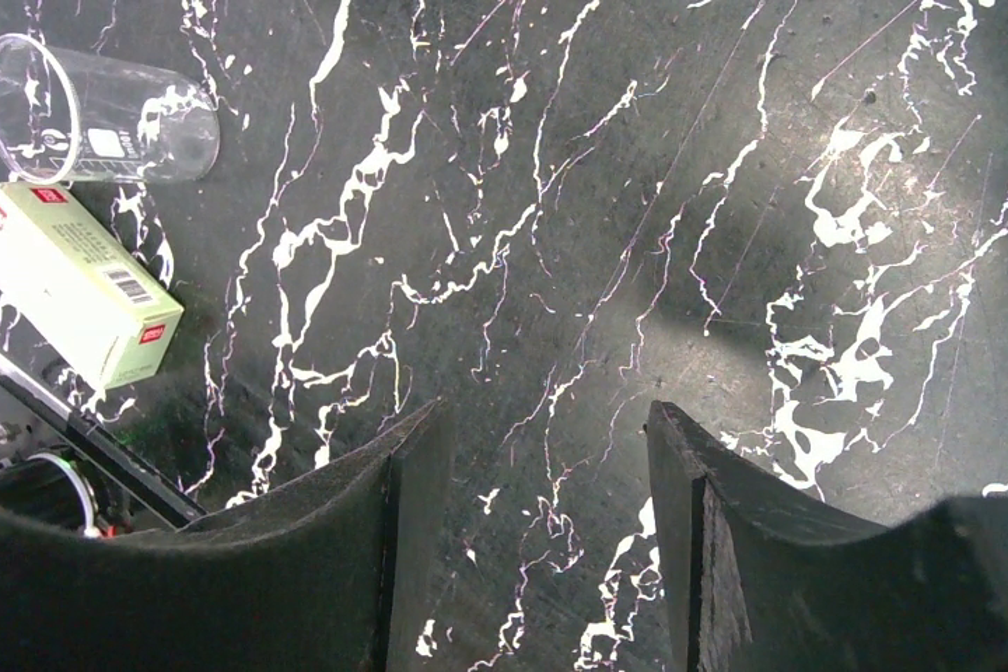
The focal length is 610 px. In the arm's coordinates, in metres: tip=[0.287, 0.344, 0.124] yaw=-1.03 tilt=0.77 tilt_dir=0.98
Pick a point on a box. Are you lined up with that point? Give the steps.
Box: at (97, 307)
Where the gripper would land, going straight down: (656, 337)
Error right in the image ≈ -0.289 m
Error up in the image ≈ 0.004 m
Image right, in the arm's axes = (cos(yaw), sin(yaw)) = (cos(-1.03), sin(-1.03)) = (0.515, -0.857)
Image up, in the arm's axes = (-sin(yaw), cos(yaw)) = (0.857, 0.515)
Move = error right · image right + error up · image up = -0.289 · (0.515, -0.857) + 0.004 · (0.857, 0.515) = (-0.145, 0.250) m
Goal = tip + move = (0.287, 0.344) + (-0.145, 0.250) = (0.142, 0.594) m
Length of the move = √((-0.145)² + 0.250²) = 0.289 m
Lined up (within 0.02 m)? 0.289 ≥ 0.02, so no
